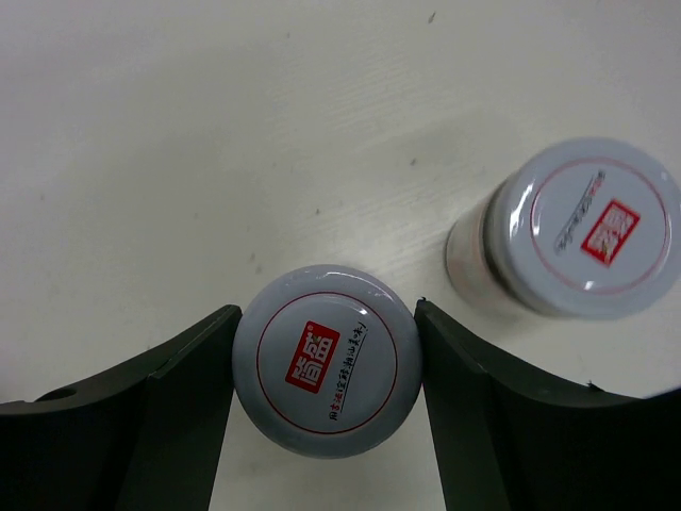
**I want to know how far the white-lidded jar near column 326, row 359 is from the surface at column 277, row 333.**
Taking depth into account, the white-lidded jar near column 326, row 359 and the surface at column 277, row 333 are 1.5 centimetres apart.

**I need to know which of the surface at column 426, row 126 and the surface at column 227, row 325 is farther from the camera.**
In this photo, of the surface at column 426, row 126 and the surface at column 227, row 325, the more distant one is the surface at column 426, row 126.

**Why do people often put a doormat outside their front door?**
It lets people wipe dirt and water off their shoes before going inside.

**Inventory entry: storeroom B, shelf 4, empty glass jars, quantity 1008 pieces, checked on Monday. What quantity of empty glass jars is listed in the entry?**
1008 pieces

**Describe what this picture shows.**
Two black gripper fingers are on either side of a jar with a pale lid marked with a red square and dark writing, and a similar jar stands to the right on a pale surface.

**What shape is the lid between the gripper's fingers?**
Round, like a disc

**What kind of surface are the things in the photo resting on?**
They are on a plain, pale surface with a few small dark specks.

